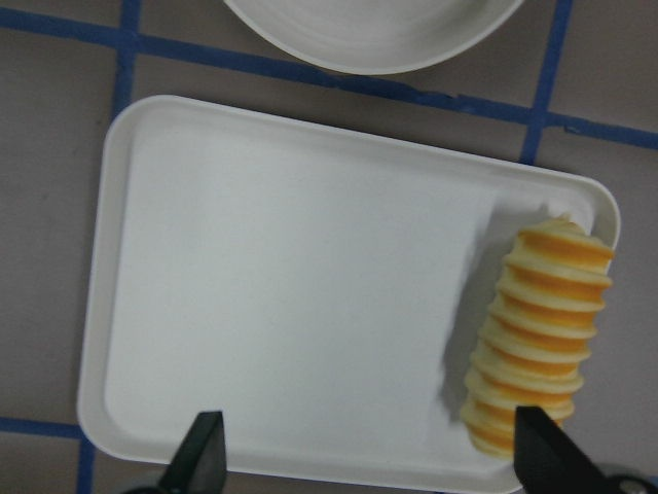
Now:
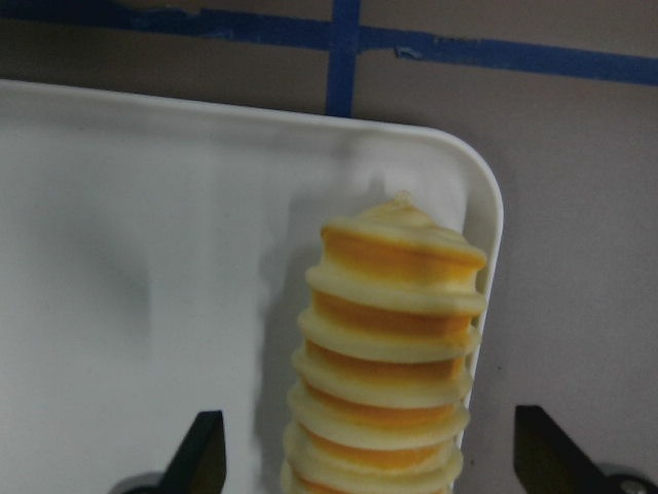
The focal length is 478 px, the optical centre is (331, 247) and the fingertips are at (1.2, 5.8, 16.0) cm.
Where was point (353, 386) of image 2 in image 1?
[539, 323]
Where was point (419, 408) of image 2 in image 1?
[576, 338]
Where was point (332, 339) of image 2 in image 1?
[531, 296]
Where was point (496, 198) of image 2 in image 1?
[616, 219]
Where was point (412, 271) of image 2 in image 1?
[581, 259]
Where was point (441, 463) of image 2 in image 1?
[575, 376]
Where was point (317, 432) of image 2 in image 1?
[509, 352]
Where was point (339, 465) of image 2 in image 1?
[521, 373]
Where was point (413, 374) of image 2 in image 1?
[574, 318]
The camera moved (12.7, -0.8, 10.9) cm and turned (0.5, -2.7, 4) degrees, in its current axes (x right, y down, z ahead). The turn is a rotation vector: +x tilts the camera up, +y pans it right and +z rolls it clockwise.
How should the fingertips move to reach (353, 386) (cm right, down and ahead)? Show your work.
In image 1: (539, 323)
Lens distortion: small
Without the rotation = (539, 323) rotated by (-0.5, 2.7, -4) degrees = (572, 313)
Parallax in x = 572 - 353 = 219 px
Pixels from centre = 572 - 331 = 241 px
Depth = (focal length * move right - pixels from centre * move ahead) / parallax = (478 * 12.7 - 241 * 10.9) / 219 = (6070.6 - 2626.9) / 219 = 3443.7 / 219 = 15.7 cm
Right of the camera = (x - centre x) * depth / focal length = (353 - 331) * 15.7 / 478 = 0.7 cm
Down from the camera = (y - centre y) * depth / focal length = (386 - 247) * 15.7 / 478 = 4.6 cm
From the fingertips = (right, down, depth) - fingertips = (0.7, 4.6, 15.7) - (1.2, 5.8, 16.0) = (-0.5, -1.2, -0.3) cm
If I closed now, would that point be between the fingertips? maybe
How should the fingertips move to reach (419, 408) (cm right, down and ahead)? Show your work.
In image 1: (576, 338)
Lens distortion: small
Without the rotation = (576, 338) rotated by (-0.5, 2.7, -4) degrees = (612, 326)
Parallax in x = 612 - 419 = 193 px
Pixels from centre = 612 - 331 = 281 px
Depth = (focal length * move right - pixels from centre * move ahead) / parallax = (478 * 12.7 - 281 * 10.9) / 193 = (6070.6 - 3062.9) / 193 = 3007.7 / 193 = 15.6 cm
Right of the camera = (x - centre x) * depth / focal length = (419 - 331) * 15.6 / 478 = 2.9 cm
Down from the camera = (y - centre y) * depth / focal length = (408 - 247) * 15.6 / 478 = 5.3 cm
From the fingertips = (right, down, depth) - fingertips = (2.9, 5.3, 15.6) - (1.2, 5.8, 16.0) = (1.7, -0.5, -0.4) cm
If I closed now, would that point be between the fingertips? yes
